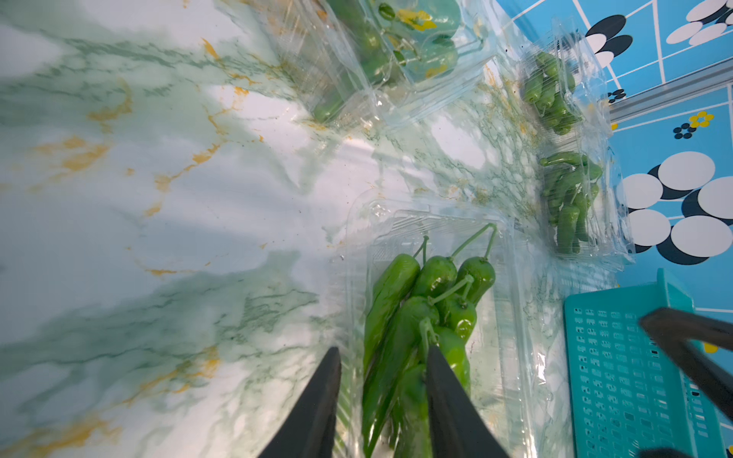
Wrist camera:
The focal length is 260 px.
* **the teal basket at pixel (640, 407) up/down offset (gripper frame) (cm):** down by 20.3
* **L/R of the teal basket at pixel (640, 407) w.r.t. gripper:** right
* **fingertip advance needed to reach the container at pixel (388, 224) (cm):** 10.4
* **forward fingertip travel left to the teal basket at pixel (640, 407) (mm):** 91
